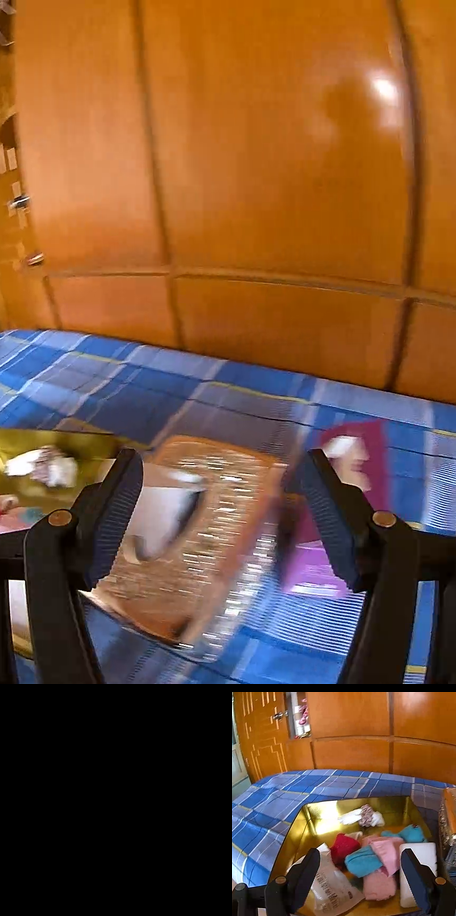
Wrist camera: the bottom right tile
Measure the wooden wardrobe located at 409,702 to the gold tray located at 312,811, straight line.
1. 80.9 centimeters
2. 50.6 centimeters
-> 2.
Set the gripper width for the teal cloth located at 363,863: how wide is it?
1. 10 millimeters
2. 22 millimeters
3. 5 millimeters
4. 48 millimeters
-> 4.
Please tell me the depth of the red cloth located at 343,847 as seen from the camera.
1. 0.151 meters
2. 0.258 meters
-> 2.
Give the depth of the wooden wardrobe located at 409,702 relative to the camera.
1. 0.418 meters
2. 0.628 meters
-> 1.
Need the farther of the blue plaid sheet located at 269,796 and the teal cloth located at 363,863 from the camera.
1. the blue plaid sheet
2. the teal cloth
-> 1.
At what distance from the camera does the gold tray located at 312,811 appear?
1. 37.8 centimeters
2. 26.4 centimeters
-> 1.
